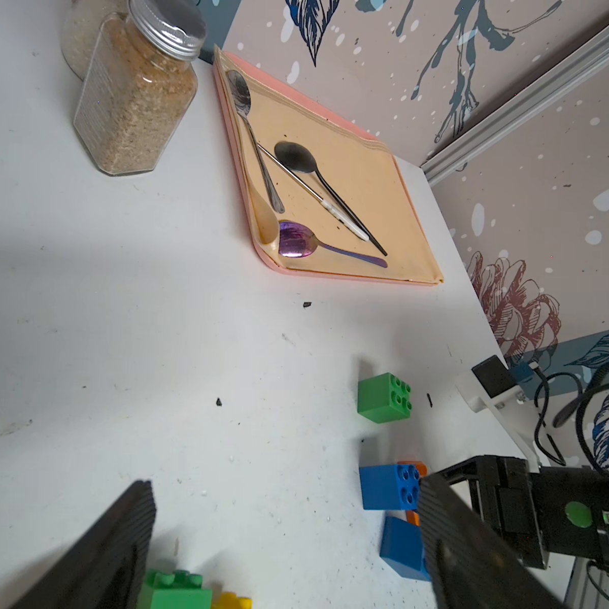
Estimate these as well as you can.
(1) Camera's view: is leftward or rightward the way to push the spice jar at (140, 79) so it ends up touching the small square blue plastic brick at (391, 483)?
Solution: rightward
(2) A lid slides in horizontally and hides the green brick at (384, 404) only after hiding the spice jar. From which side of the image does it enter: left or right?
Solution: left
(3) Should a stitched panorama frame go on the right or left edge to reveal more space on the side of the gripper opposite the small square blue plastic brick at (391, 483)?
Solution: left
